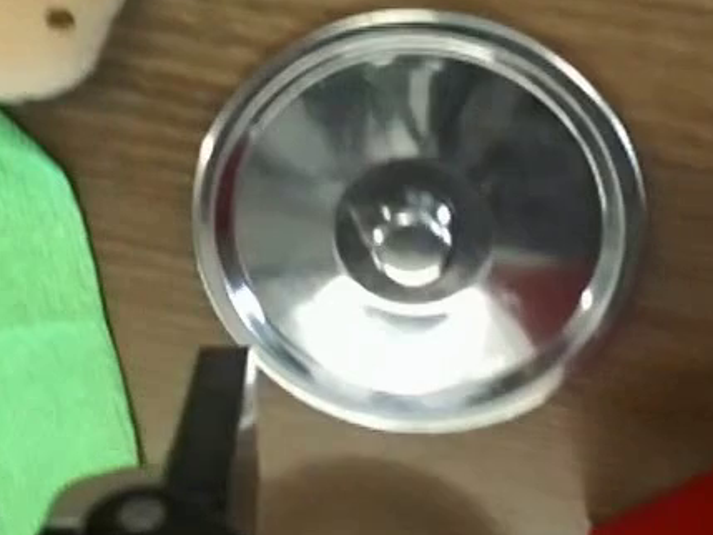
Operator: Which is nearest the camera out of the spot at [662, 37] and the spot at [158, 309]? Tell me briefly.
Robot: the spot at [662, 37]
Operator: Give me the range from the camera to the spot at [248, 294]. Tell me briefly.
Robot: Depth: 27.6 centimetres.
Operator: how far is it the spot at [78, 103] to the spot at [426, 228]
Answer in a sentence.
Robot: It's about 8.1 centimetres.
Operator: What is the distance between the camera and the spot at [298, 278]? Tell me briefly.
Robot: Close to 27.1 centimetres.
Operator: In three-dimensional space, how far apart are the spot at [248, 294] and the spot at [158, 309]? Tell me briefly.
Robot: 2.4 centimetres
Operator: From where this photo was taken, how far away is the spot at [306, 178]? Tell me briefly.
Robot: Roughly 26.3 centimetres.
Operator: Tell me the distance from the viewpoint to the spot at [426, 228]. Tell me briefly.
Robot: 26.4 centimetres or so.
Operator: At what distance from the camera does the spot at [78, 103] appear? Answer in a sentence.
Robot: The depth is 26.9 centimetres.
